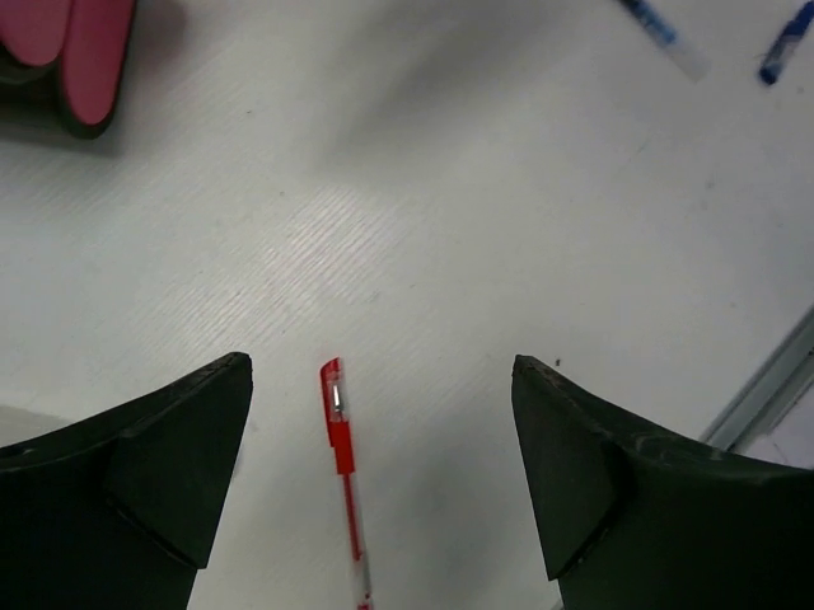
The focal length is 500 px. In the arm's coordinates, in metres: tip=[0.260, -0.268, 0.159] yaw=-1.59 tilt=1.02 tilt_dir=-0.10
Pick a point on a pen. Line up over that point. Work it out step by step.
Pen: pixel (341, 470)
Spot straight below the gripper: (356, 369)
Offset right in the image ≈ -0.008 m
Offset up in the image ≈ -0.059 m
Image right, in the arm's axes = (cos(yaw), sin(yaw)) = (cos(-1.59), sin(-1.59)) = (-0.019, -1.000)
Image up, in the arm's axes = (-sin(yaw), cos(yaw)) = (1.000, -0.019)
Move = offset right · image right + offset up · image up = -0.008 · (-0.019, -1.000) + (-0.059) · (1.000, -0.019) = (-0.059, 0.009) m
New position = tip + move = (0.260, -0.268) + (-0.059, 0.009) = (0.201, -0.259) m
Length of the move = √((-0.059)² + 0.009²) = 0.060 m
Lined up already (within 0.02 m)? 0.060 ≥ 0.02, so no
